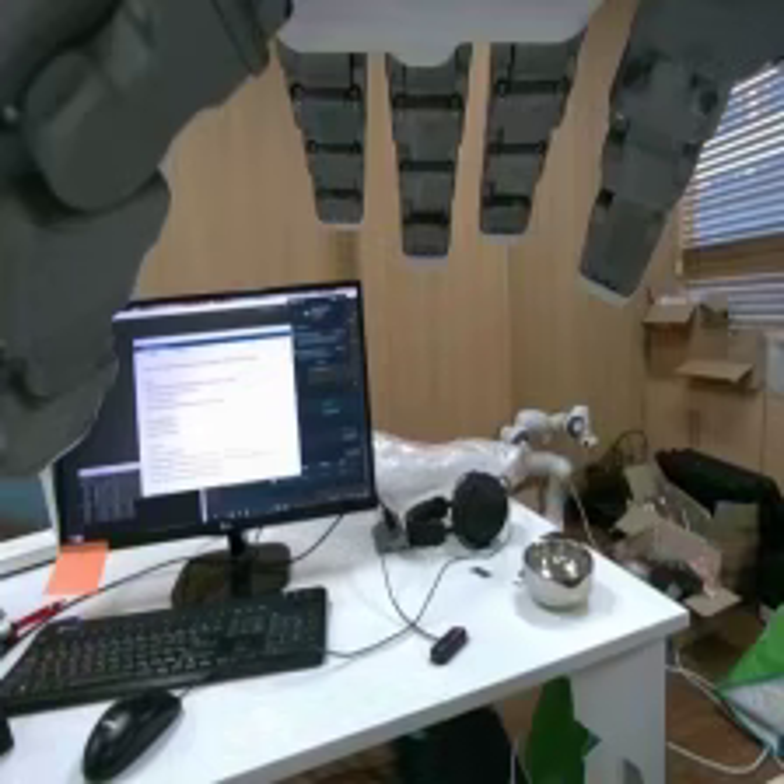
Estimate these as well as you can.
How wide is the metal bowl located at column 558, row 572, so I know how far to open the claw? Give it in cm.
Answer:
I'd estimate 9.9 centimetres.
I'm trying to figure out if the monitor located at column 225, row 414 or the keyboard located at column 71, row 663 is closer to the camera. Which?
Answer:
The keyboard, by the look of it.
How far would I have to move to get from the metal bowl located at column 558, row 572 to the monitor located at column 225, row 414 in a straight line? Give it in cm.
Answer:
~59.8 centimetres
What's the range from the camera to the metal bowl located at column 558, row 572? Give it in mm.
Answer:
Roughly 749 millimetres from the viewpoint.
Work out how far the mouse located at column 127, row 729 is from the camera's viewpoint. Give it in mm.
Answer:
I'd estimate 537 millimetres.
